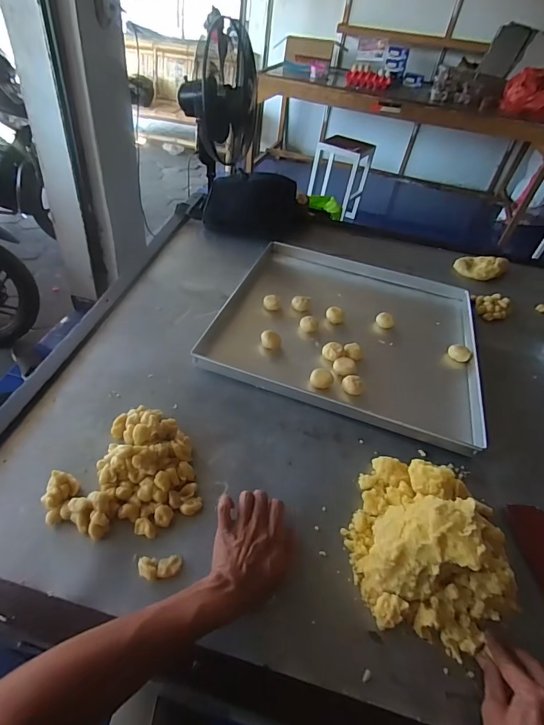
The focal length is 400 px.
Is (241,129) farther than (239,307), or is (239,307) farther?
(241,129)

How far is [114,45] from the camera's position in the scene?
1.303 meters

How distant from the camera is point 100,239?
1619 mm

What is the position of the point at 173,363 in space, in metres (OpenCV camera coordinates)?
(-0.182, 0.002, 0.724)

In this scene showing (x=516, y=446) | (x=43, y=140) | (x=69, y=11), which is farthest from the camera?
(x=43, y=140)

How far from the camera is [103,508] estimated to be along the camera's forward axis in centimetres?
50.5

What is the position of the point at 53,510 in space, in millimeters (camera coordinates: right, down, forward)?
(-284, 191, 497)

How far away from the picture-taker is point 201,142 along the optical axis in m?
1.445

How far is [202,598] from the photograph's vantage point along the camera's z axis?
409 millimetres

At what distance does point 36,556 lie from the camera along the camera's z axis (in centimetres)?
46.4

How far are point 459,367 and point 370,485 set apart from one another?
1.196 feet

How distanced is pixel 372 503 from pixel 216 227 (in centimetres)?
82.6

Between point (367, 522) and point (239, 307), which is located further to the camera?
point (239, 307)

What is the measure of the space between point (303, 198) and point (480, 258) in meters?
0.515

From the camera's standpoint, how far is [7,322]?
1.708m

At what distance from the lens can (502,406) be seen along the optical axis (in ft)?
2.259

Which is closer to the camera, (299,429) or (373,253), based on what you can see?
(299,429)

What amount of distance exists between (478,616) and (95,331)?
0.731m

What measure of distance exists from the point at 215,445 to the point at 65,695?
357 millimetres

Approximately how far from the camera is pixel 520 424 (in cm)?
66.7

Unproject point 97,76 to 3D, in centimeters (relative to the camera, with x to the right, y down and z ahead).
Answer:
(-58.4, -95.4, 129.0)

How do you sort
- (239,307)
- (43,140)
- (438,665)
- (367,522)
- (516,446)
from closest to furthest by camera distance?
(438,665), (367,522), (516,446), (239,307), (43,140)

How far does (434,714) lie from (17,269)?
6.262ft
